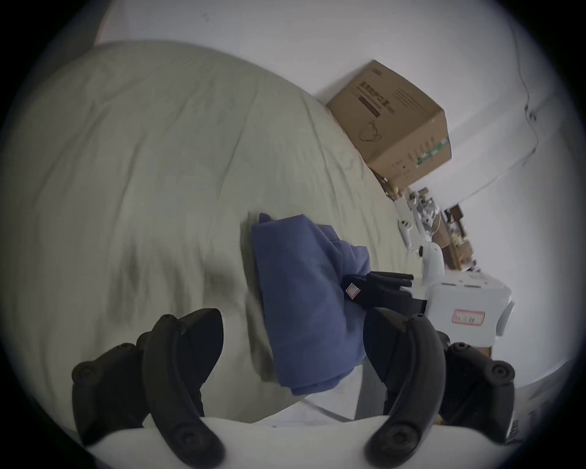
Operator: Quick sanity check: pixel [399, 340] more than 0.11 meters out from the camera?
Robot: No.
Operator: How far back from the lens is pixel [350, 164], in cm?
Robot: 55.9 centimeters.
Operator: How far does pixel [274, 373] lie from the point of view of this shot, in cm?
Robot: 13.9 centimeters.
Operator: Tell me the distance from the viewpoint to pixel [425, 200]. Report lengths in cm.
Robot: 119.6 centimeters.
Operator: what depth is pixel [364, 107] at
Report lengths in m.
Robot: 0.749 meters.
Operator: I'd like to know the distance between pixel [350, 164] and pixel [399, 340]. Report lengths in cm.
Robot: 60.2 centimeters.
